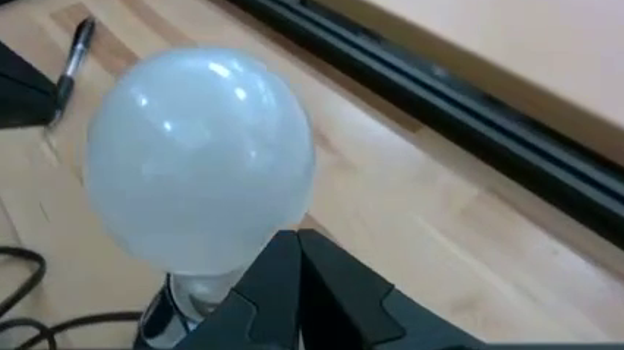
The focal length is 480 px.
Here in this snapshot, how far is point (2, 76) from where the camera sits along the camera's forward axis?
11.7 cm

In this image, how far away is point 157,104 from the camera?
10.3 centimetres

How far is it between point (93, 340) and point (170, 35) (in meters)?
0.267

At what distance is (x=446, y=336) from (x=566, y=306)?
0.203m

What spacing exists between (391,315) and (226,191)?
0.048 m

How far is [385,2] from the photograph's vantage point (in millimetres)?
408

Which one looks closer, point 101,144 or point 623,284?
point 101,144

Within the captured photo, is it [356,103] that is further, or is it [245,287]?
[356,103]

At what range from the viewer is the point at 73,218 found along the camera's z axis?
0.269 m

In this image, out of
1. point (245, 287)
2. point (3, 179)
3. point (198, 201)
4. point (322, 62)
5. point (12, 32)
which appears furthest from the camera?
point (12, 32)

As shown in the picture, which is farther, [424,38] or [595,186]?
[424,38]

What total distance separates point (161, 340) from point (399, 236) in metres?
0.132

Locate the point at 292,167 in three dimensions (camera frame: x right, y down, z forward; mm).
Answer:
(-5, -2, 110)

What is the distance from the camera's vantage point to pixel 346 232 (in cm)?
26.4

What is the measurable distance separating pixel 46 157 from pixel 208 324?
292mm

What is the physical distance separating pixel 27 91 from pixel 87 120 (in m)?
0.226

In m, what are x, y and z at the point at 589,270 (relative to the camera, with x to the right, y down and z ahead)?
(0.135, 0.047, 0.248)

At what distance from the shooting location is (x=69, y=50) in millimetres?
388

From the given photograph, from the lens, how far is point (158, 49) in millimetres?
385

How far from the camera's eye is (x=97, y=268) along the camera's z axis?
0.247m

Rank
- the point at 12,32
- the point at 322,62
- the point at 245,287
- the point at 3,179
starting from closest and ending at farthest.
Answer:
the point at 245,287 → the point at 3,179 → the point at 322,62 → the point at 12,32

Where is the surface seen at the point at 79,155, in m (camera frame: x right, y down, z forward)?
(-0.155, -0.013, 0.303)

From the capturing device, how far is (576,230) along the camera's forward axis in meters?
0.264
